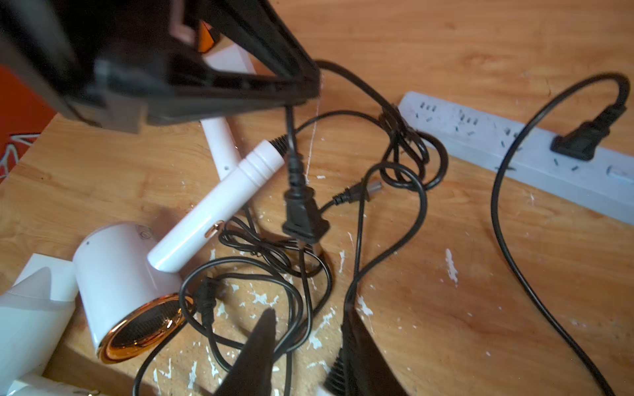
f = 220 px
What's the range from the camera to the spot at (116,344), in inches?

approximately 7.6 inches

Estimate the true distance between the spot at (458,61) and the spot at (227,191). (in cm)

approximately 34.5 centimetres

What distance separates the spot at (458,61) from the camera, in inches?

approximately 12.0 inches

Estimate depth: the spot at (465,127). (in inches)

approximately 9.3 inches

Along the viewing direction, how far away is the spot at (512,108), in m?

approximately 0.264 metres

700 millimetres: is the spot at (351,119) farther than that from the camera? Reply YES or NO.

NO

